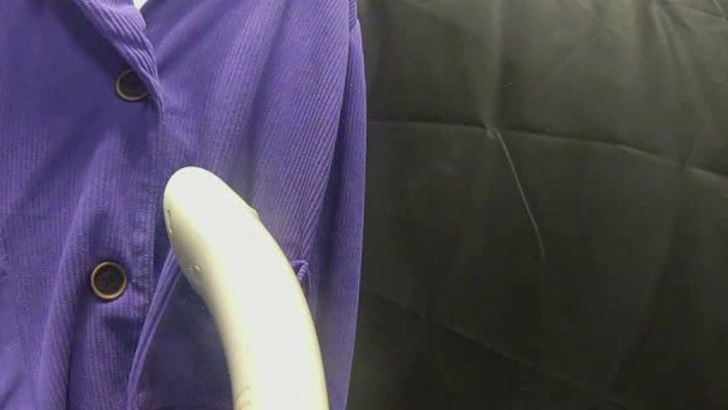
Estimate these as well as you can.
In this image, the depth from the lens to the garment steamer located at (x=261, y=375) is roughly 10.4 cm.
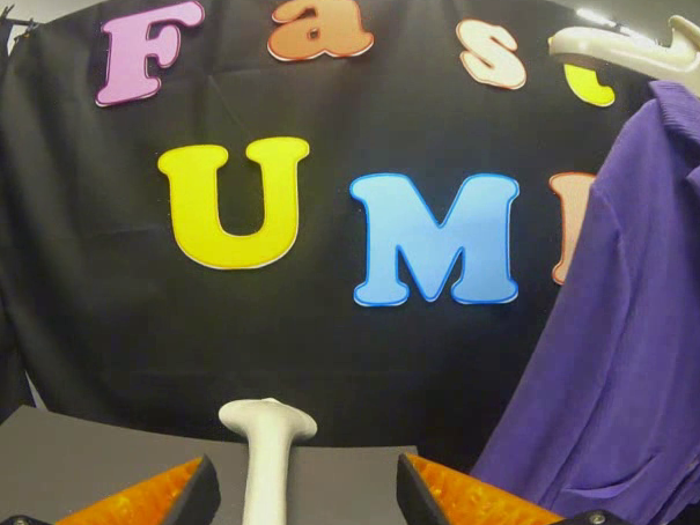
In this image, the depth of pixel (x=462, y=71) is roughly 72.2 cm.
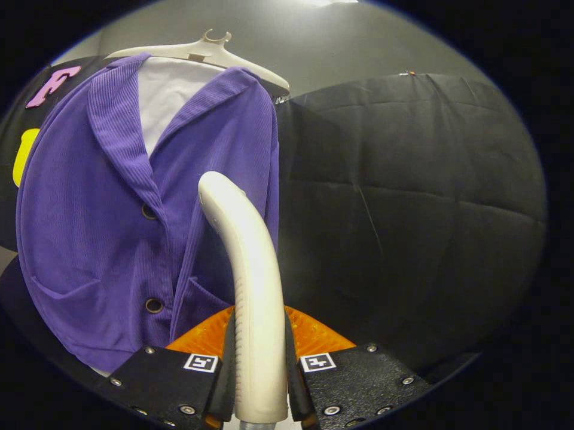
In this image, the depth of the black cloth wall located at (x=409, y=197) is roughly 45.5 cm.
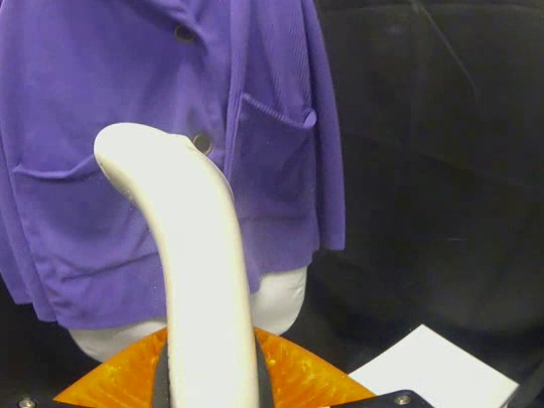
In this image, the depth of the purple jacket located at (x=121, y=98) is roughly 26.9 cm.
